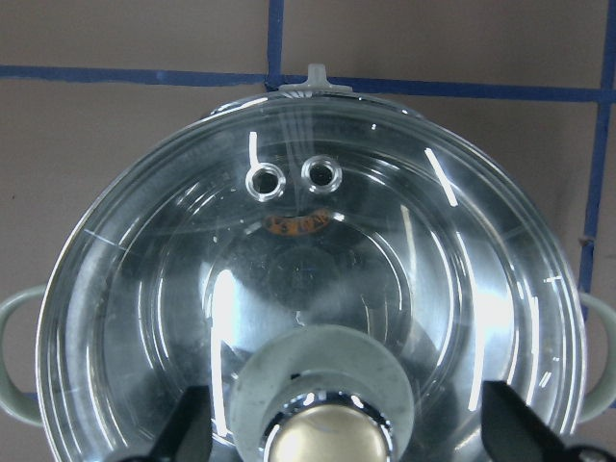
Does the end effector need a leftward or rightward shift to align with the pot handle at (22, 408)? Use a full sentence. To center on the pot handle at (22, 408), the arm must translate left.
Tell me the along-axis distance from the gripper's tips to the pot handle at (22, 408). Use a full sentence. Along where the gripper points, the separation between its tips and the pot handle at (22, 408) is 0.04 m.
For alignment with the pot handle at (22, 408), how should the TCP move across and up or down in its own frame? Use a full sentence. To line the gripper up with the pot handle at (22, 408) in its own frame, it should move 0.15 m left and 0.03 m down.
